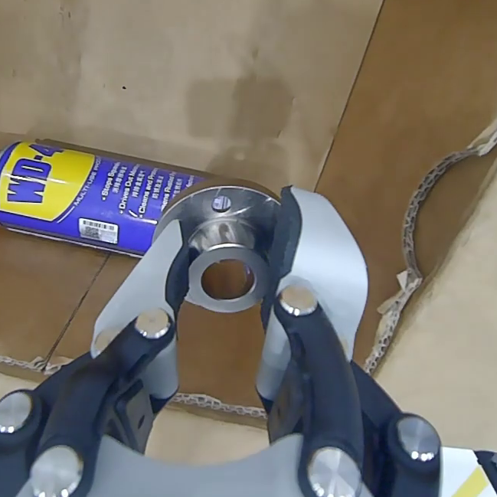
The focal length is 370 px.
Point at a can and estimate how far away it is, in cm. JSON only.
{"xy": [42, 190], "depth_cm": 23.2}
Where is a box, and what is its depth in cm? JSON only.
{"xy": [348, 16], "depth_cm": 23.1}
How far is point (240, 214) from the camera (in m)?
0.12
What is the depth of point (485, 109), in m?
0.12
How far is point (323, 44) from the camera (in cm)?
23.9
